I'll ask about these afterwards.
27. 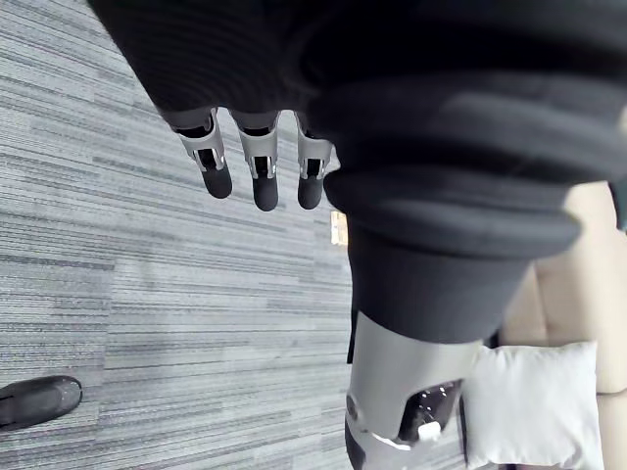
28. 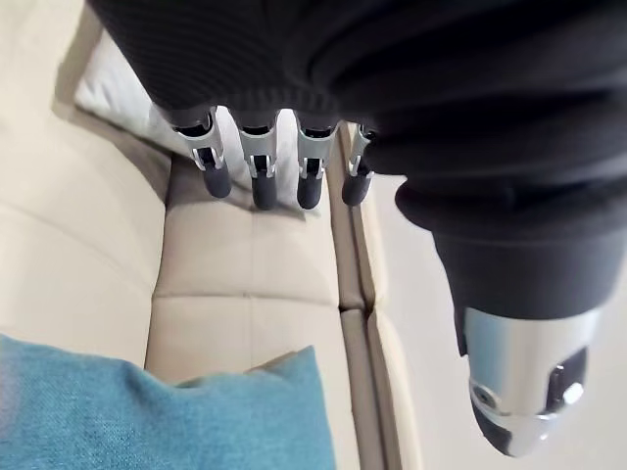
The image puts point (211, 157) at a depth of 15.7 cm.
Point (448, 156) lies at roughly 5.2 cm from the camera.
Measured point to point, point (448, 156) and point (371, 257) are 69.7 cm apart.
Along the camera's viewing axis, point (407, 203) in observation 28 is 6.9 cm out.
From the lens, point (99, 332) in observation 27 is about 51.4 cm away.
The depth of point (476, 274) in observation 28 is 6.2 cm.
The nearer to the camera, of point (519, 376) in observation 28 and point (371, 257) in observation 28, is point (519, 376) in observation 28.
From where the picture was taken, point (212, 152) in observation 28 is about 15.4 cm away.
